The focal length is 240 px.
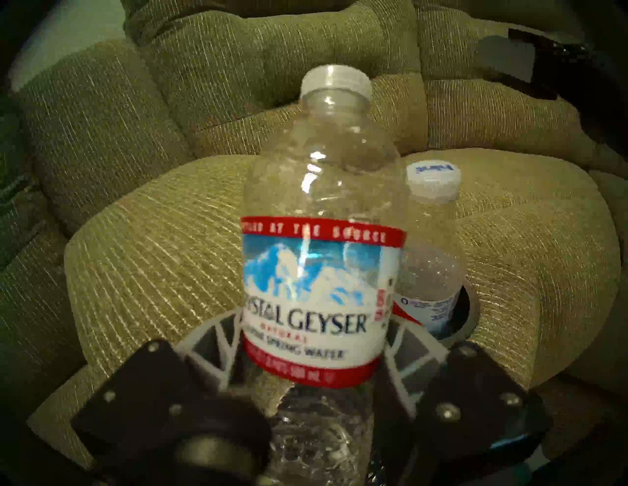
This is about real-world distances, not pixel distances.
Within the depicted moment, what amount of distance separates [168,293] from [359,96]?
0.163 metres

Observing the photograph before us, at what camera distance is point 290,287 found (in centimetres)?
7.2

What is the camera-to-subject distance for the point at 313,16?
46.1cm

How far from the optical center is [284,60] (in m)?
0.451

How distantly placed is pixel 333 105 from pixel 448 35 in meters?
0.756

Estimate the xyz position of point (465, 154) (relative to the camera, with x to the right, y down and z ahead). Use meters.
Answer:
(0.401, -0.229, 0.580)

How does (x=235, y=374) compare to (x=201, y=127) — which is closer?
(x=235, y=374)

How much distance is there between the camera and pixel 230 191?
24.3 cm

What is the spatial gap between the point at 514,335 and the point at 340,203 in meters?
0.203

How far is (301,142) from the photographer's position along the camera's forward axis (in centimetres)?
8.9

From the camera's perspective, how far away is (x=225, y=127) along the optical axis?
1.466 ft

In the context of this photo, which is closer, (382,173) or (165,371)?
(165,371)

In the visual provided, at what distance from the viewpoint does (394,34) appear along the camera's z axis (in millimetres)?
505

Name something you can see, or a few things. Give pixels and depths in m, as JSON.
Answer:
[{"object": "tilted Crystal Geyser bottle", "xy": [319, 271], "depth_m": 0.071}]

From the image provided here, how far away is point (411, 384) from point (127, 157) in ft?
1.785

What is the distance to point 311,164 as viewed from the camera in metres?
0.085

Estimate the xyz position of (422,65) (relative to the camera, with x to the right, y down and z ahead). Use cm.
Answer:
(31.0, -49.8, 59.5)

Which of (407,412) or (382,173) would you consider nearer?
(407,412)
